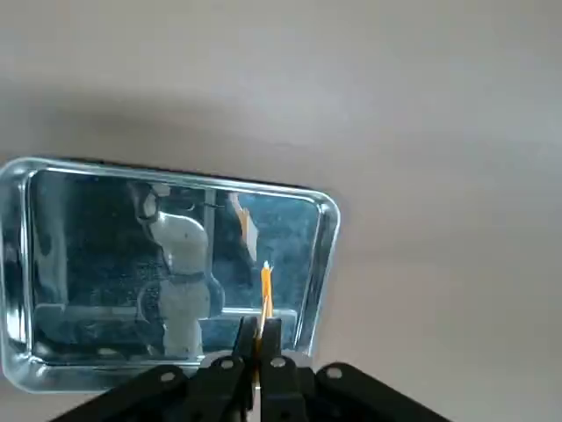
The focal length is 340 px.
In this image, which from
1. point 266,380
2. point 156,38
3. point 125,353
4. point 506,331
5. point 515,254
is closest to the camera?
point 266,380

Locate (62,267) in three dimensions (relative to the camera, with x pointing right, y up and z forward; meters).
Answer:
(-0.185, -0.047, 0.284)

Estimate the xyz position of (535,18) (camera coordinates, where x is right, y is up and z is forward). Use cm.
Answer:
(22.8, 17.5, 30.5)

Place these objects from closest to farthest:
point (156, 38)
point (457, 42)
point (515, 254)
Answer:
point (156, 38) → point (457, 42) → point (515, 254)

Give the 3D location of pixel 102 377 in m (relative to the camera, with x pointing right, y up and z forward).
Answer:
(-0.166, -0.152, 0.311)

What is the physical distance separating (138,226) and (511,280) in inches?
15.87

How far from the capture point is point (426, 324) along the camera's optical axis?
0.381 metres

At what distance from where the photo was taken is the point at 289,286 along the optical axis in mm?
332

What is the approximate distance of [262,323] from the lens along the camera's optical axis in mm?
140

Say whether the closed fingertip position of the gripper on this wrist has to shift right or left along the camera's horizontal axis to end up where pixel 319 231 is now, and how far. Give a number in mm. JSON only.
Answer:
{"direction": "right", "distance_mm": 43}

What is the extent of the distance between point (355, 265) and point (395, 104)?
0.516ft

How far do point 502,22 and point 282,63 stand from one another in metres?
0.204

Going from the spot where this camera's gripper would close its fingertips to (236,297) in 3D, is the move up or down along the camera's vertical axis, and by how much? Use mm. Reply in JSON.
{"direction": "down", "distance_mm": 27}

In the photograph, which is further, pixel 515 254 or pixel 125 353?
pixel 515 254

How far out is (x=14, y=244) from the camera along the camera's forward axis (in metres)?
0.265

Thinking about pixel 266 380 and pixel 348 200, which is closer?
pixel 266 380

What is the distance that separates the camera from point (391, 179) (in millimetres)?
323

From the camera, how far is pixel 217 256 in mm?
310

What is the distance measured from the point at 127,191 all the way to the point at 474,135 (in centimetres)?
32.2

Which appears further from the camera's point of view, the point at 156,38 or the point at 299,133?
the point at 299,133

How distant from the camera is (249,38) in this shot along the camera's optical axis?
266 mm

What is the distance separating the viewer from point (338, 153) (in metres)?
0.306

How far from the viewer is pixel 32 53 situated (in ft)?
0.789

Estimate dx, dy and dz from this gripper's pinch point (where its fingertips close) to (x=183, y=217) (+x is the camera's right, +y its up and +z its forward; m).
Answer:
(-0.076, 0.050, 0.138)

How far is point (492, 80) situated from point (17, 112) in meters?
0.399

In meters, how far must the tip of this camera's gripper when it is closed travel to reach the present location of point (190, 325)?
0.194

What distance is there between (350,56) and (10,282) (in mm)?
335
